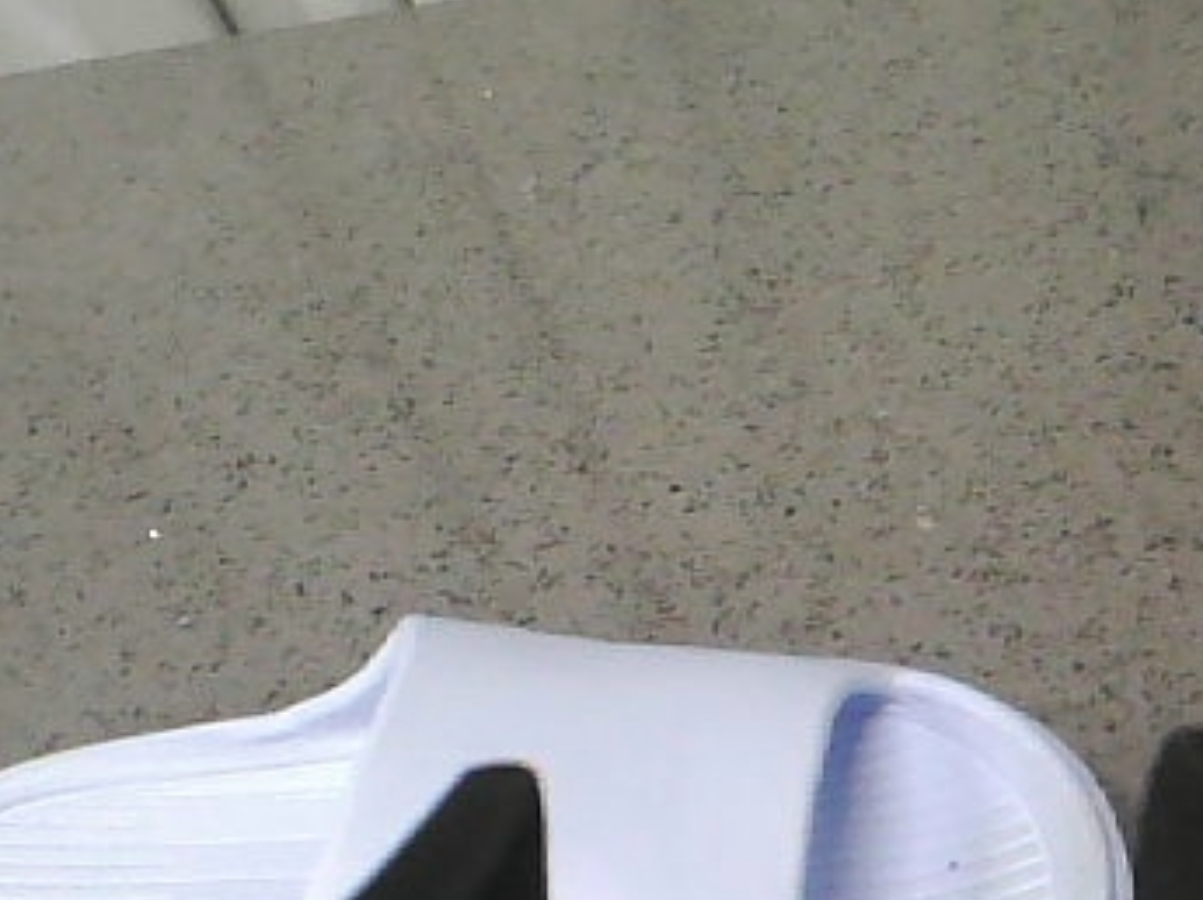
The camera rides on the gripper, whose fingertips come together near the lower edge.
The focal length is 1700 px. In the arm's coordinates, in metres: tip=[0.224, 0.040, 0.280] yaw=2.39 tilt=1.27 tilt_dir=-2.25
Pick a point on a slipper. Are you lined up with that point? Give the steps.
Slipper: at (838, 880)
Spot straight below the gripper: below the picture
Gap right in the picture ~ -0.035 m
Gap up in the picture ~ 0.100 m
Picture right, in the arm's axes = (cos(yaw), sin(yaw)) = (cos(2.39), sin(2.39)) = (-0.731, 0.683)
Picture up, in the arm's axes = (-sin(yaw), cos(yaw)) = (-0.683, -0.731)
Move = gap right * picture right + gap up * picture up = -0.035 * (-0.731, 0.683) + 0.100 * (-0.683, -0.731) = (-0.043, -0.097) m
New position = tip + move = (0.224, 0.040) + (-0.043, -0.097) = (0.181, -0.057) m
Length of the move = sqrt((-0.043)**2 + (-0.097)**2) = 0.106 m
Lined up (within 0.02 m)? 0.106 >= 0.02, so no
